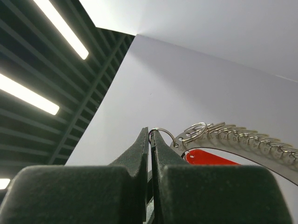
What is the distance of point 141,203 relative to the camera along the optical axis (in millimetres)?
63

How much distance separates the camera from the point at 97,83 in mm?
2524

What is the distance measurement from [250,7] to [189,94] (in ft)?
1.274

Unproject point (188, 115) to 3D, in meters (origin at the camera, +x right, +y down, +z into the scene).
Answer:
(0.163, 0.007, 0.814)

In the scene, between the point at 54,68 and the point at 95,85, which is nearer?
the point at 54,68

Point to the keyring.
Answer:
[242,137]

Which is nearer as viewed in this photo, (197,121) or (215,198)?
(215,198)

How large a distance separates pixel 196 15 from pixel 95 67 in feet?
6.416

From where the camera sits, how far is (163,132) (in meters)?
0.809

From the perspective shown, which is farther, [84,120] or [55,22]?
[84,120]

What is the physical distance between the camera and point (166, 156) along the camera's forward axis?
0.089 metres

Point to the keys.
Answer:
(205, 158)

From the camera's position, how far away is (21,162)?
75.40 inches

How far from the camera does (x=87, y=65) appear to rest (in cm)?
225.2

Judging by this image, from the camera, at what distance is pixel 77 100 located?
231.0cm

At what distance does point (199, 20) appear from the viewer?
2.283 feet

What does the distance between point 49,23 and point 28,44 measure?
0.275 metres

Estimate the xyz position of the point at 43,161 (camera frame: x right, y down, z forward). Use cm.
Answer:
(-130.7, 57.0, 218.6)

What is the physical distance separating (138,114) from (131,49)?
0.353 m
